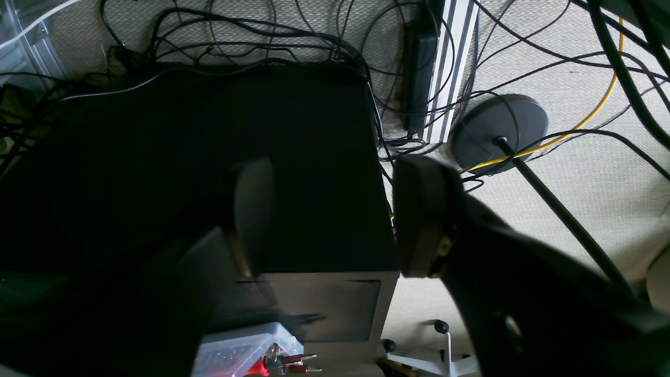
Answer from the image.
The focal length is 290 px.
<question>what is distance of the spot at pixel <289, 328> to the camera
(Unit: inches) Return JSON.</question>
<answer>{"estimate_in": 12.8}</answer>
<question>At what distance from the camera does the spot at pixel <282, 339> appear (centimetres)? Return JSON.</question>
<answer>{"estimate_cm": 31.3}</answer>
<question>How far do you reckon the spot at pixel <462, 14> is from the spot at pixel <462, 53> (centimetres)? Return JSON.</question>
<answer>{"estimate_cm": 6.9}</answer>
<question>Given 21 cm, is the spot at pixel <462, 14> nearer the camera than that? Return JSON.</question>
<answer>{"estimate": false}</answer>
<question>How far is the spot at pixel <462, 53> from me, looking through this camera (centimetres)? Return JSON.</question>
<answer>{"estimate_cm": 54.6}</answer>
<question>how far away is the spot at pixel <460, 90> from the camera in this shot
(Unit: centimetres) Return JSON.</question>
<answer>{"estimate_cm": 62.1}</answer>
